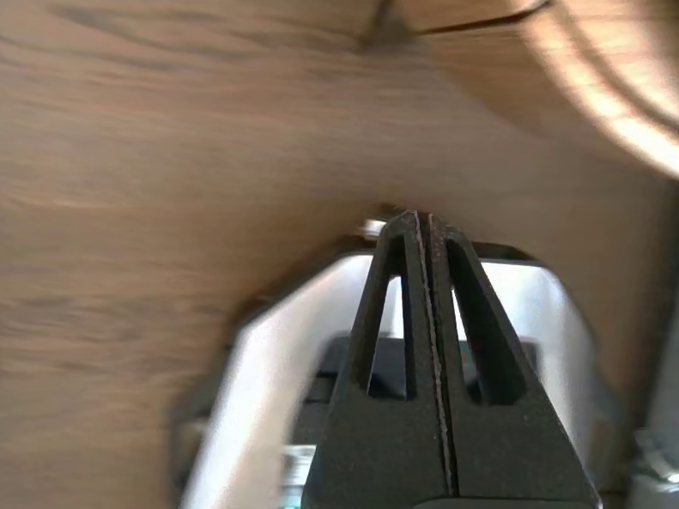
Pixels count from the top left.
Is it the case that point (324, 365) lies farther from the camera than point (379, 15)? True or false?
False.

Give the depth of the point @ (582, 79) relative to the camera. In mm, please.
247

From where this photo was taken, how far away is point (387, 77) in mm?
844

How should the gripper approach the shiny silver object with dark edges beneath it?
Slowly, avoiding scraping its surface

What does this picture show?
A blurry close view of a black gripper with its fingers together, over a silver object with dark edges on a brown wood-grain surface.

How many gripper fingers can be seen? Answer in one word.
Two

